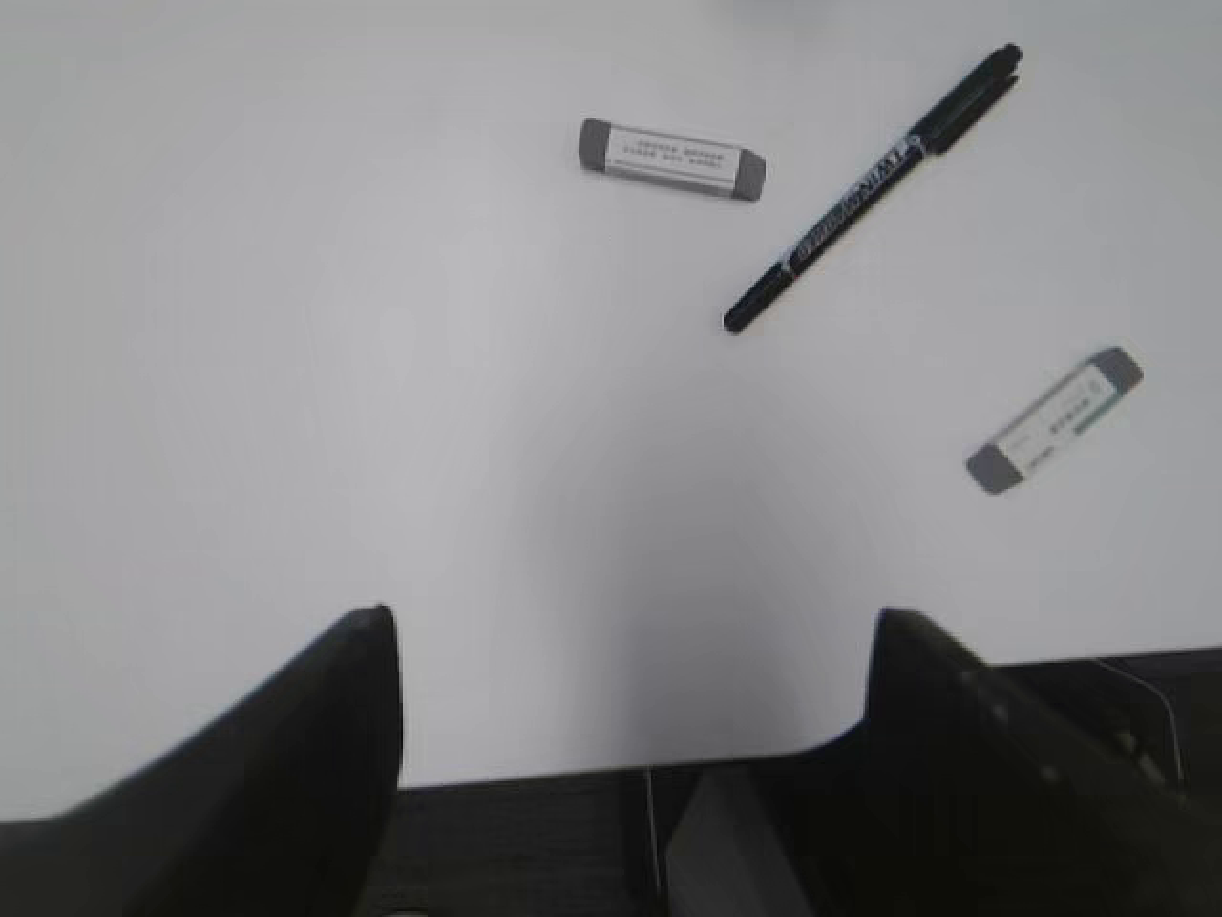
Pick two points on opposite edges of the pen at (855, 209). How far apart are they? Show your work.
Physical span ≈ 13.8 cm
Endpoints: (728, 332), (1020, 51)
Apparent span = √((1020 − 728)² + (332 − 51)²) = 405 px
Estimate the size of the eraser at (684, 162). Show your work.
Physical span ≈ 6.5 cm
Endpoints: (579, 142), (765, 178)
Apparent span = √((765 − 579)² + (178 − 142)²) = 189 px
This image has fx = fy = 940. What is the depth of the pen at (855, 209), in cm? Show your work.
Distance = focal length × physical span / apparent span = 940 × 13.8 / 405 = 32.0 cm
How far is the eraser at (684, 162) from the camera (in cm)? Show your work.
Distance = focal length × physical span / apparent span = 940 × 6.5 / 189 = 32.3 cm
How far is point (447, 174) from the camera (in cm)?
33.1
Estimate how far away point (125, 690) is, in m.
0.325
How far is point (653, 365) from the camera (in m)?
0.331
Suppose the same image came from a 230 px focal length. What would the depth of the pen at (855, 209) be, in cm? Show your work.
Distance = focal length × physical span / apparent span = 230 × 13.8 / 405 = 7.8 cm
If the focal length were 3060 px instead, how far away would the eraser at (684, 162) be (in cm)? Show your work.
Distance = focal length × physical span / apparent span = 3060 × 6.5 / 189 = 105.2 cm
